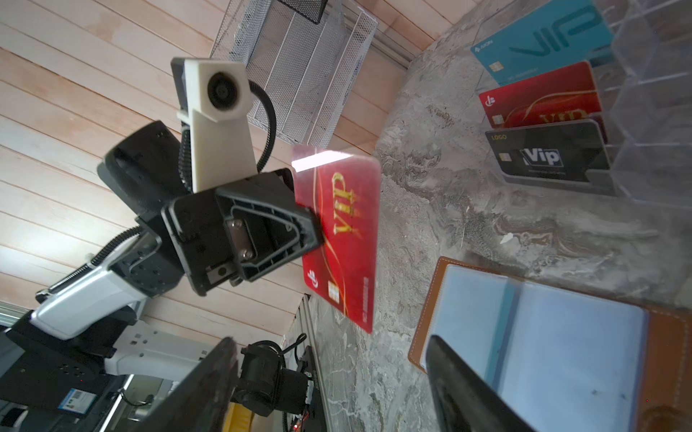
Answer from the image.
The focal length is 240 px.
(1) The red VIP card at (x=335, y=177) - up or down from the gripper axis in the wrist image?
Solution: up
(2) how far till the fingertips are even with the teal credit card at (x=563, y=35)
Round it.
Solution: around 13 centimeters
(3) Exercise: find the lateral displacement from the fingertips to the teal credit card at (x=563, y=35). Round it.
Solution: right 16 centimeters
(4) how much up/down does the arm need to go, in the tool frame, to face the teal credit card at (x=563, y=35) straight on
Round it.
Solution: up 11 centimeters
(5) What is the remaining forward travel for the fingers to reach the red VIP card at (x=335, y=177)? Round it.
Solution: around 4 centimeters
